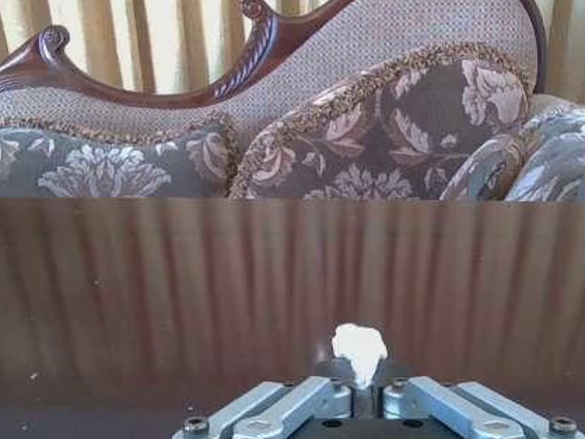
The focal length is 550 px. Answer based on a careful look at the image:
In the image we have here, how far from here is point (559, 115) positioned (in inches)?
49.75

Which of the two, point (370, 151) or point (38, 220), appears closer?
point (38, 220)

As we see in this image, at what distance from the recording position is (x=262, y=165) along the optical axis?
1.35 metres

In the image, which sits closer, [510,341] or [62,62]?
[510,341]

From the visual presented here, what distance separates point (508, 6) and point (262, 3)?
66.4 cm

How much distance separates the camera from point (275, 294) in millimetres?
311

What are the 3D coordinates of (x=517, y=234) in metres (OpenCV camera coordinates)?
(0.163, 0.011, 0.386)

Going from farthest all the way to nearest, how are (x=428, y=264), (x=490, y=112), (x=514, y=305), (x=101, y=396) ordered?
1. (x=490, y=112)
2. (x=428, y=264)
3. (x=514, y=305)
4. (x=101, y=396)

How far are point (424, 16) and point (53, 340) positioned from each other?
139.5cm

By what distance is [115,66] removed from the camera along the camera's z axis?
2141mm

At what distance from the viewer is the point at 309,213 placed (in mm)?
426

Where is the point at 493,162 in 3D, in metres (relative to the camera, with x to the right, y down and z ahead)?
(0.379, -0.107, 1.014)

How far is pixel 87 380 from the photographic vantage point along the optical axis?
242 millimetres

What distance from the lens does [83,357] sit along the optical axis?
0.26 m

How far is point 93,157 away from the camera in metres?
1.42

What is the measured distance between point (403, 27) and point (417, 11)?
5.5cm

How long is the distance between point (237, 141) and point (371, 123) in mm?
365

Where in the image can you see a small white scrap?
(360, 347)
